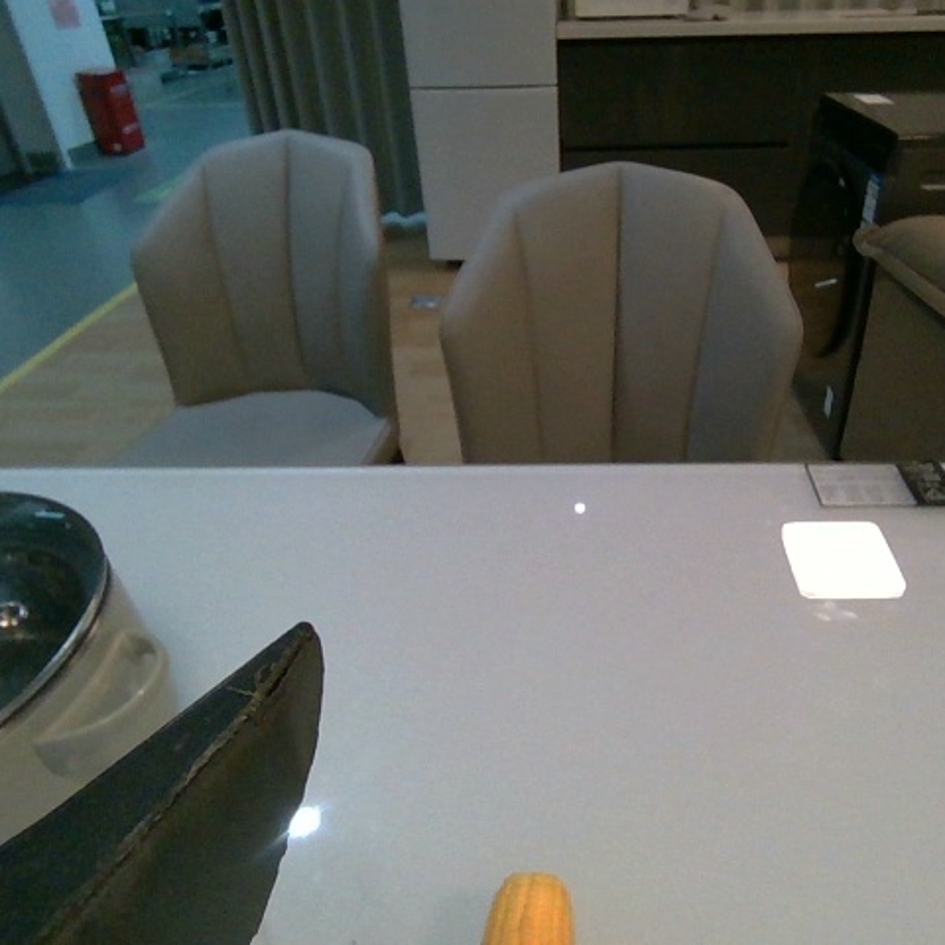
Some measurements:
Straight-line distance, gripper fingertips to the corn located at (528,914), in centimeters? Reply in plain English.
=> Around 31.8 centimeters, I'd say.
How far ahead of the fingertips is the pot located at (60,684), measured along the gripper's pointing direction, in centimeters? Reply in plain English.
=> 19.8 centimeters ahead.
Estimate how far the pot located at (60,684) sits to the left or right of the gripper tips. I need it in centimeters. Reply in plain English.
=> 25.8 centimeters left, more or less.
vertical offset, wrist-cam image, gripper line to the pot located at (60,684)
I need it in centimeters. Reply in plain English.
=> About 20.1 centimeters down.
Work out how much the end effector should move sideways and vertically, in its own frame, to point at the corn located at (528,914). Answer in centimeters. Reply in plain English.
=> It's 3.2 centimeters left and 28.5 centimeters down in the gripper's frame.
